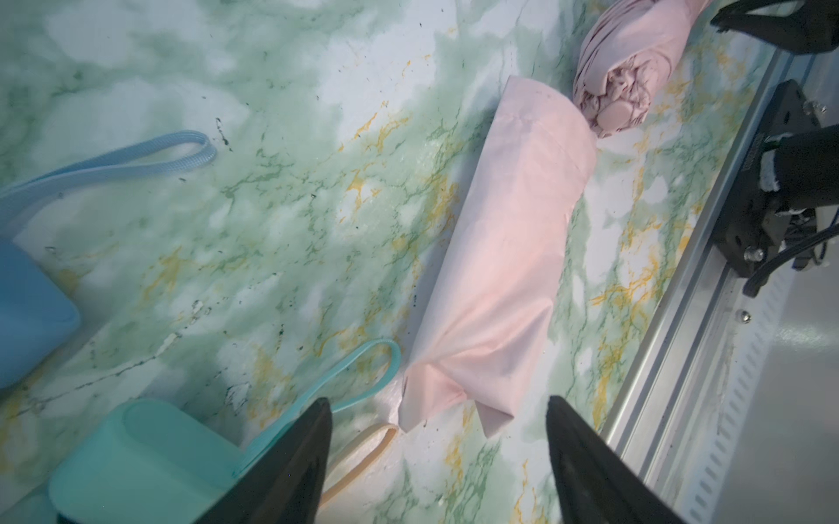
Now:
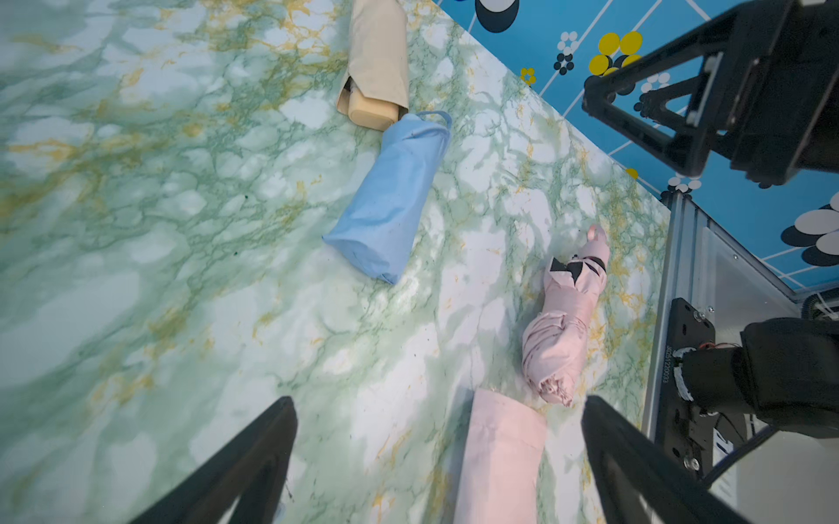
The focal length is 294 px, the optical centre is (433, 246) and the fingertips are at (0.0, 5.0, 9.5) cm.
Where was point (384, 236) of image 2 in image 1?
out of view
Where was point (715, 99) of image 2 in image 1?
out of view
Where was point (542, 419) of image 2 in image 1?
[594, 144]
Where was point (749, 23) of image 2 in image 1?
out of view
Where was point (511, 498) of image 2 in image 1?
[542, 206]
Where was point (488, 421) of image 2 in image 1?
[523, 112]
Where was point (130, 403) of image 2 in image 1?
out of view
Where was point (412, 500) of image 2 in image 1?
[405, 199]
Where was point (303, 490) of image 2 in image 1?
[246, 141]
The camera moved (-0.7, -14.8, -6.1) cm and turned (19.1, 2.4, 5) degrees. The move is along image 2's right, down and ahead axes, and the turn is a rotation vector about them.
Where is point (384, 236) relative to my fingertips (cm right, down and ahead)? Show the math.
Same point in image 1: out of view, so can't triangulate
Estimated depth ≈ 24.4 cm
Right of the camera = (x − centre x) × depth / focal length = (384 − 433) × 24.4 / 294 = -4.1 cm
Down from the camera = (y − centre y) × depth / focal length = (236 − 246) × 24.4 / 294 = -0.8 cm
From the fingertips = (right, down, depth) − fingertips = (-4.1, -0.8, 24.4) − (0.0, 5.0, 9.5) = (-4.1, -5.8, 14.9) cm
Between the fingers? no
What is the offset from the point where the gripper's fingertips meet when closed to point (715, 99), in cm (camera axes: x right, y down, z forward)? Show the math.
Same point in image 1: out of view, so can't triangulate
Estimated depth ≈ 13.0 cm
Right of the camera ≈ 12.5 cm
Down from the camera ≈ -6.1 cm
From the fingertips = (right, down, depth) − fingertips = (12.5, -6.1, 13.0) − (0.0, 5.0, 9.5) = (12.5, -11.1, 3.5) cm
Between the fingers? no
